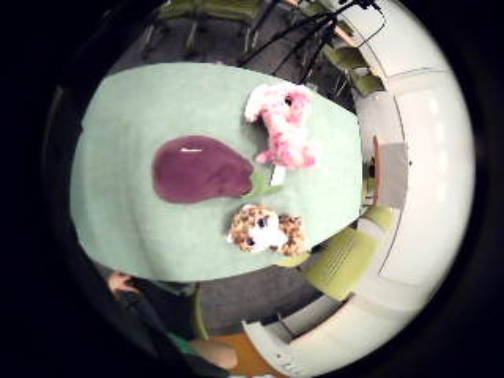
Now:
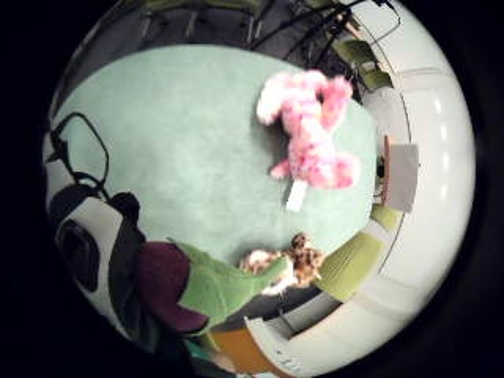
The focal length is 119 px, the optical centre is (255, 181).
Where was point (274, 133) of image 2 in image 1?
[259, 129]
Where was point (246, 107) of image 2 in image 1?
[236, 110]
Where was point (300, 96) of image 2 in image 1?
[273, 100]
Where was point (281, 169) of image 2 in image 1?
[263, 155]
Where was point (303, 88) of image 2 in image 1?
[275, 95]
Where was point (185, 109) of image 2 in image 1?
[190, 111]
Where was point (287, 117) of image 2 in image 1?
[265, 116]
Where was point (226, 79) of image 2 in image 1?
[221, 89]
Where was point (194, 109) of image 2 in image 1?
[197, 111]
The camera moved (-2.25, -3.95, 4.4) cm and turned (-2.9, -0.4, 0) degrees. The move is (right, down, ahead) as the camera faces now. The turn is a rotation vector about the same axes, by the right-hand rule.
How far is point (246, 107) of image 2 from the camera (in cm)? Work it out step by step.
Match in image 1: (236, 110)
Lens distortion: too large to triangulate
Depth: about 14.6 cm
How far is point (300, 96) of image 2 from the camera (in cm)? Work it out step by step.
Match in image 1: (273, 100)
Lens distortion: too large to triangulate
Depth: about 11.9 cm
